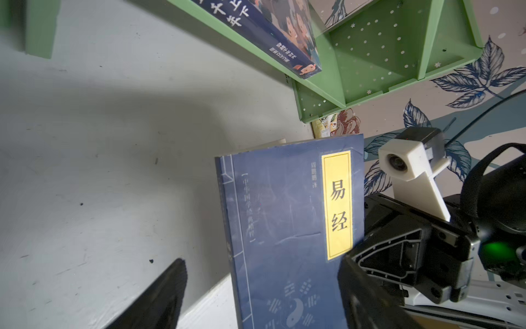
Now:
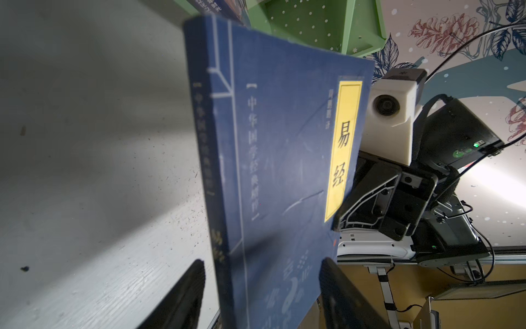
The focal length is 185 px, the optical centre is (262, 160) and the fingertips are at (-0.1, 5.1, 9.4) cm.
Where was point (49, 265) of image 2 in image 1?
[164, 260]
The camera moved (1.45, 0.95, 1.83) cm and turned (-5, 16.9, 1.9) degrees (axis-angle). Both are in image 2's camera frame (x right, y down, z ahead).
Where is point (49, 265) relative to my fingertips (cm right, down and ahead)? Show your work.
Match in image 1: (164, 260)
Lens distortion: small
With the camera's turn undone = (164, 260) rotated by (5, -16.9, -1.9) degrees = (90, 265)
Disparity in x = 90 - 49 = 41 px
Pixels from centre = 90 - 262 = -172 px
Depth = (focal length * move right - pixels from centre * move ahead) / disparity = (185 * 1.45 - (-172) * 1.83) / 41 = (268.25 - (-314.76)) / 41 = 583.01 / 41 = 14.2 cm
Right of the camera: about -16.3 cm
Down from the camera: about 7.6 cm
From the fingertips = (right, down, depth) - fingertips = (-16.3, 7.6, 14.2) - (-0.1, 5.1, 9.4) = (-16.2, 2.5, 4.8) cm
Is that point where the fingertips would close? no
